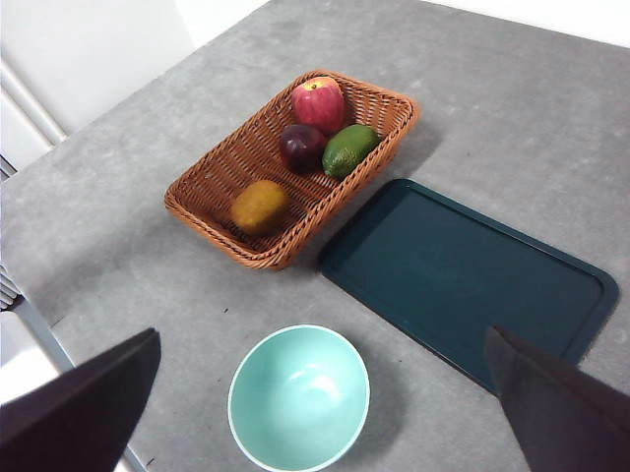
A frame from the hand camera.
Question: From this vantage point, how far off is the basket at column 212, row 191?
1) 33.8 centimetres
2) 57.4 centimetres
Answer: 2

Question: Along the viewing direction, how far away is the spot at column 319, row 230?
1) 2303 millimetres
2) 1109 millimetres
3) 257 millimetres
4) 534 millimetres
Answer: 4

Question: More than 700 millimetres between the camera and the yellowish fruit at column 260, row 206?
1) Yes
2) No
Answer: 2

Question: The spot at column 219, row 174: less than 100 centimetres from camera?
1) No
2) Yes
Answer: 2

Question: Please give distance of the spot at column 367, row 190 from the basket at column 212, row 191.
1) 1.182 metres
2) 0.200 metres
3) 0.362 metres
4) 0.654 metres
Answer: 2

